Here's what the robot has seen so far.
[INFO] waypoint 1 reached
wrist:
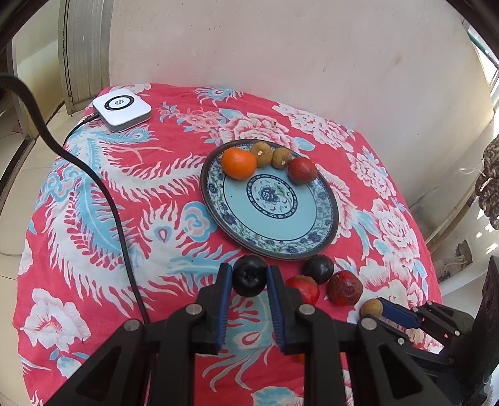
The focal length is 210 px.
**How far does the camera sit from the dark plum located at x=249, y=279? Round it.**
4 in

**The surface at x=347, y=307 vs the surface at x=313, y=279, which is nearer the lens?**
the surface at x=313, y=279

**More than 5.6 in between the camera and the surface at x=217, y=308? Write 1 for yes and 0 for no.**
0

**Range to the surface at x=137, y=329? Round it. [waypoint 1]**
2 in

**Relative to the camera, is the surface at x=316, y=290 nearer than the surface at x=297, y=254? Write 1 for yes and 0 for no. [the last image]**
1

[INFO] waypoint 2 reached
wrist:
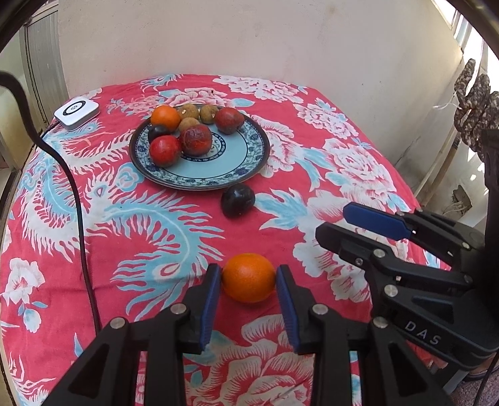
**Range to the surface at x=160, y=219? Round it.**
6 in

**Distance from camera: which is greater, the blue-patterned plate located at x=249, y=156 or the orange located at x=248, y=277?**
the blue-patterned plate

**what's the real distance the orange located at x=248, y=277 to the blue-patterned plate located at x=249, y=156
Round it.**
5 in

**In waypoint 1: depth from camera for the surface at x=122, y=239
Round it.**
5 in

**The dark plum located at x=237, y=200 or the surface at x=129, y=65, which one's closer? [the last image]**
the dark plum located at x=237, y=200

